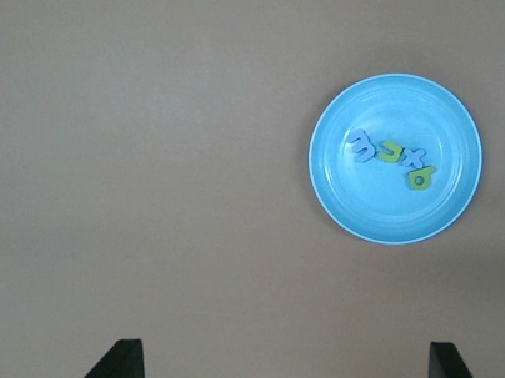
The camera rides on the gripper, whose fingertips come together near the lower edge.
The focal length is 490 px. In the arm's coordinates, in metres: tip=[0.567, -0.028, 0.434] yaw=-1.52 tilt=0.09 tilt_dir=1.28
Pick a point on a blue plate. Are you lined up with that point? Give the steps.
Blue plate: at (394, 146)
Where the gripper would land: (337, 217)
Gap right in the picture ≈ 0.068 m
Gap up in the picture ≈ 0.083 m
Picture right, in the arm's axes = (cos(yaw), sin(yaw)) = (cos(-1.52), sin(-1.52)) = (0.051, -0.999)
Picture up, in the arm's axes = (-sin(yaw), cos(yaw)) = (0.999, 0.051)
Move = gap right × picture right + gap up × picture up = 0.068 × (0.051, -0.999) + 0.083 × (0.999, 0.051) = (0.086, -0.064) m
Target = tip + move = (0.567, -0.028) + (0.086, -0.064) = (0.653, -0.092) m
Length of the move = √(0.086² + (-0.064)²) = 0.107 m
Lined up (within 0.02 m)? 0.107 ≥ 0.02, so no
